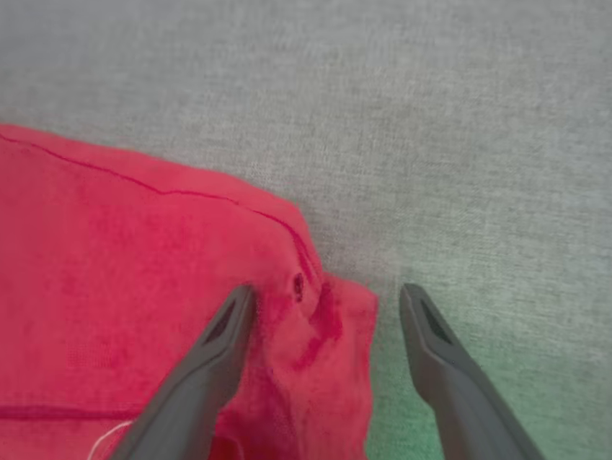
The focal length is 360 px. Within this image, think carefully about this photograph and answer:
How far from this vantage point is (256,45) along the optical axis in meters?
0.150

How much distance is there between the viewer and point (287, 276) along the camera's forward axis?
0.106 meters

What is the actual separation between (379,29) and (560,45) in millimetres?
71

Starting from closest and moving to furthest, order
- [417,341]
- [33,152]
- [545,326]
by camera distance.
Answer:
[417,341]
[545,326]
[33,152]

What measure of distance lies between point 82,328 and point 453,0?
18.9cm

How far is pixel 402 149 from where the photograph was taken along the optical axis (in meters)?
0.128

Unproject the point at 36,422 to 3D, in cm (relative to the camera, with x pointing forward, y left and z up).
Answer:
(10.9, 8.3, -5.9)

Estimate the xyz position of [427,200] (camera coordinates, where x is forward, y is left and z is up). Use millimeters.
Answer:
(121, -42, 10)

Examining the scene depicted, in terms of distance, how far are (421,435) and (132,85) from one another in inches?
6.61

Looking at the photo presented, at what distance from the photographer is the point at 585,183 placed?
0.117m

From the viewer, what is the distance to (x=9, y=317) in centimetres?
12.1

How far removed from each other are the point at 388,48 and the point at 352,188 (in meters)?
0.062

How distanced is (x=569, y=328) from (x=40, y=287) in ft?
0.568

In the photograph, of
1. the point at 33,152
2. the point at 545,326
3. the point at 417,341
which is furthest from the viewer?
the point at 33,152

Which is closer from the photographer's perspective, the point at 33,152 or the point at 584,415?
the point at 584,415

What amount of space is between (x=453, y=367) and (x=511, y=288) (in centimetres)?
5.2

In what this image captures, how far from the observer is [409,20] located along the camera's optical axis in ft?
0.477

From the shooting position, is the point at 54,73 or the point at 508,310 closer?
the point at 508,310

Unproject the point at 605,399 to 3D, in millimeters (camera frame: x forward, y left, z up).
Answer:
(100, -89, -51)

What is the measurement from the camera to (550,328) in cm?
10.7

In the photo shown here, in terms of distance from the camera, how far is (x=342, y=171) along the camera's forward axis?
0.128 meters

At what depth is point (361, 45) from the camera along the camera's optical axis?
0.472ft

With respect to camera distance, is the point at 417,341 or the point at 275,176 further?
the point at 275,176
